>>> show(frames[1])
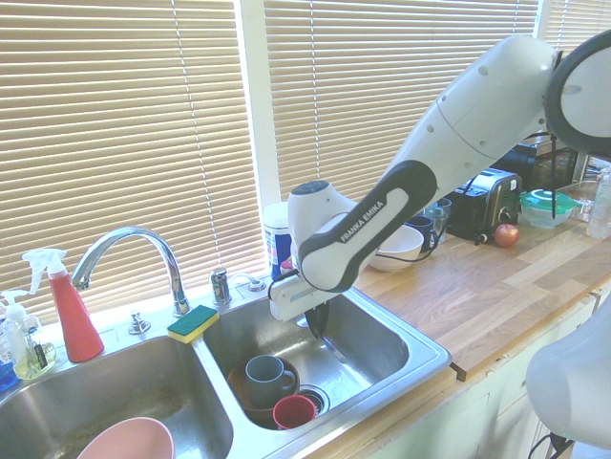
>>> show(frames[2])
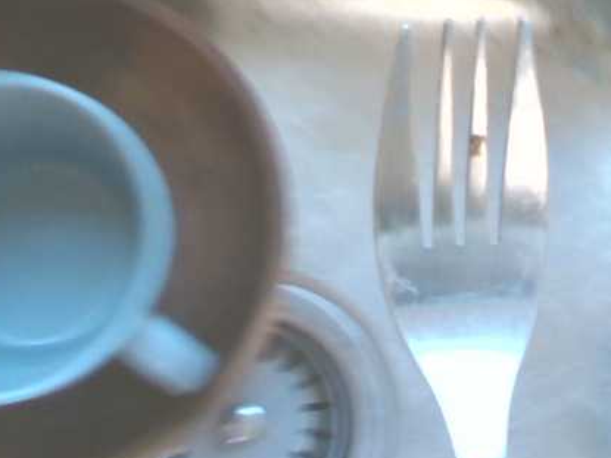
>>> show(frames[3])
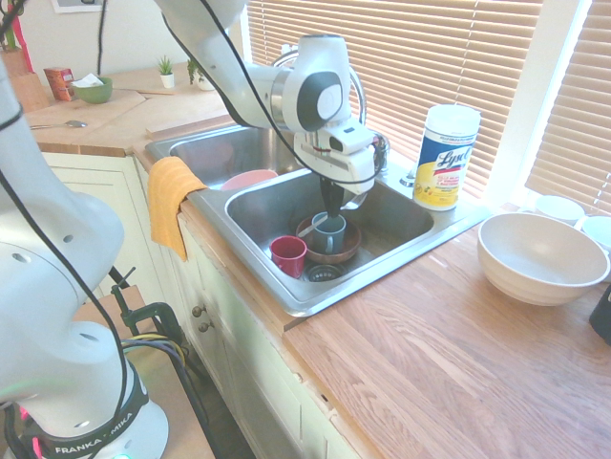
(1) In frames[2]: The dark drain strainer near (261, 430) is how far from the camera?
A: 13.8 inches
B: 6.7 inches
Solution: A
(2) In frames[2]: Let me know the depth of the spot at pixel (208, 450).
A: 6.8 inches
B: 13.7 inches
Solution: B
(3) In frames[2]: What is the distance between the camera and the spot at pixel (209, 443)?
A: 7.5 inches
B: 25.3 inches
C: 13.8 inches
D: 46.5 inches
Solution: C
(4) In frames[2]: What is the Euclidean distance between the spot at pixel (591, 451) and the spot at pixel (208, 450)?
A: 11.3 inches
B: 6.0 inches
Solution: B
